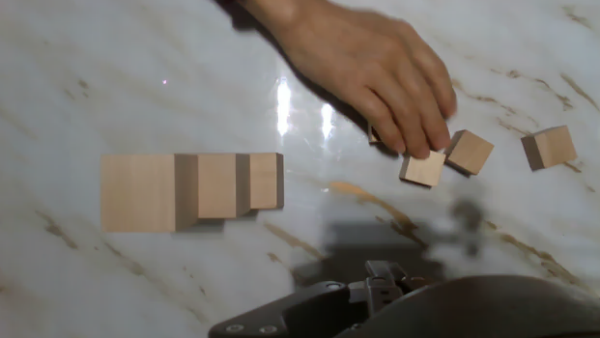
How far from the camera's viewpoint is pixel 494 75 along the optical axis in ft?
1.319

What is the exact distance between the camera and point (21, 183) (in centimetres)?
42.6

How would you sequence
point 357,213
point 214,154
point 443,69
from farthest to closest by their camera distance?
point 357,213, point 443,69, point 214,154

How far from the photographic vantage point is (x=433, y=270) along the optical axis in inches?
16.01

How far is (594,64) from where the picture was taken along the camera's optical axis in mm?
397

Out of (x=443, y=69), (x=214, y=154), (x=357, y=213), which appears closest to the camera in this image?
(x=214, y=154)

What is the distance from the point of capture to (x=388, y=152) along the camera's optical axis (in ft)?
1.339

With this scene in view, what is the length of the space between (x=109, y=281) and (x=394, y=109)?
0.309 meters

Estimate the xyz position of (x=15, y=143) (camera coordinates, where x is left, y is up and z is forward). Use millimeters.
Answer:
(273, 25, 427)

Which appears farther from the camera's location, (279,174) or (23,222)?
(23,222)

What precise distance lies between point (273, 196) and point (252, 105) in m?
0.099

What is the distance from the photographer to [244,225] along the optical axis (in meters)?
0.416

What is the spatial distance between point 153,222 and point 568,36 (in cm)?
39.1

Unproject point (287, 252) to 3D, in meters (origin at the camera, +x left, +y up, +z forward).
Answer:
(0.012, -0.079, 0.414)

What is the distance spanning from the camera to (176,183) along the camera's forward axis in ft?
0.909

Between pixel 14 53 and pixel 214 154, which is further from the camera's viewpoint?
pixel 14 53

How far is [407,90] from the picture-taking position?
337 mm

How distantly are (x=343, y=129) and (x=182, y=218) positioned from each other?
185 mm

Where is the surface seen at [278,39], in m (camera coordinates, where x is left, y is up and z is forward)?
(0.017, 0.104, 0.350)

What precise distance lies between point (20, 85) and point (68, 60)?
0.052 meters

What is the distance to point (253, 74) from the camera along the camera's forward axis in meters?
0.416

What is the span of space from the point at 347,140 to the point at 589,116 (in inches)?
8.76
